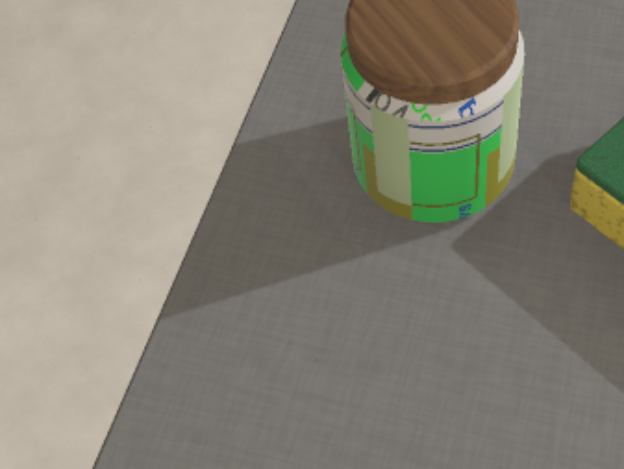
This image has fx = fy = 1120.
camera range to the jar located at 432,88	41.8 centimeters
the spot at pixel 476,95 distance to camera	43.0 centimeters
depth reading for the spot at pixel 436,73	41.8 centimeters
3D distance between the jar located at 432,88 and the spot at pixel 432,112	1.4 centimeters
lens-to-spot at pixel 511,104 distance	44.8 centimeters
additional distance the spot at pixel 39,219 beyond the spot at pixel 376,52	88.4 centimeters
